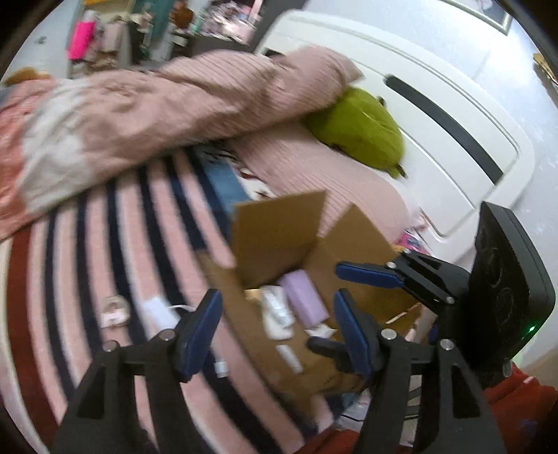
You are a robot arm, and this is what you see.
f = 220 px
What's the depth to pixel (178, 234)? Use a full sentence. The camera sees pixel (178, 234) at a depth of 0.325 m.
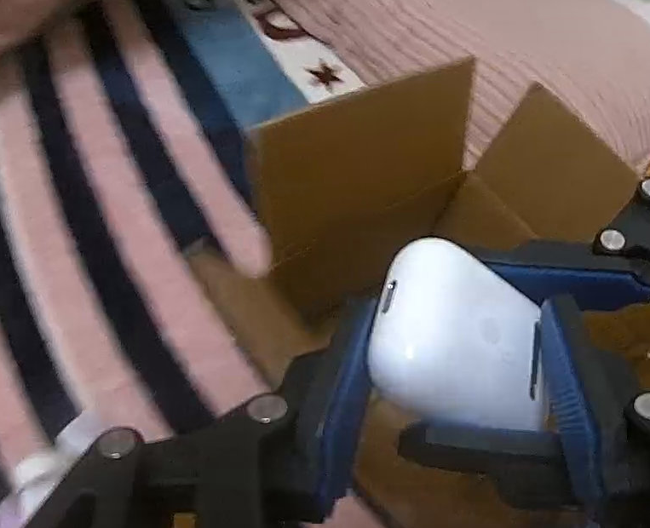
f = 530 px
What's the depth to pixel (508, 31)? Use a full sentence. The camera sees pixel (508, 31) at a depth of 0.404 m.
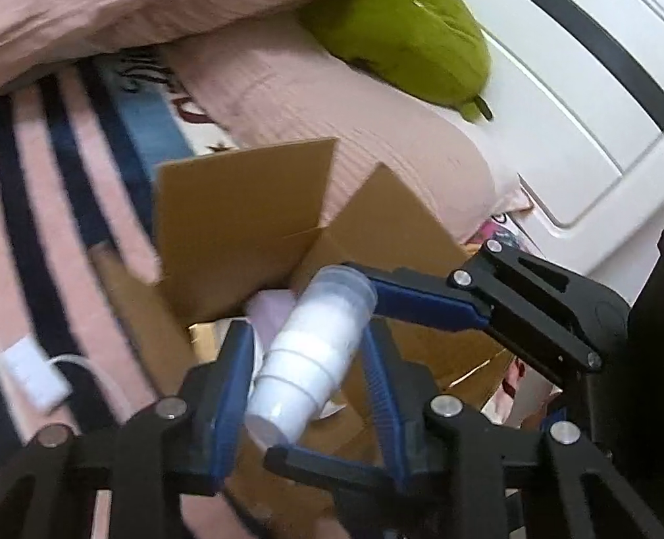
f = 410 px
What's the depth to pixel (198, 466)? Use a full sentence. The camera sees pixel (198, 466) at a depth of 0.069 m.
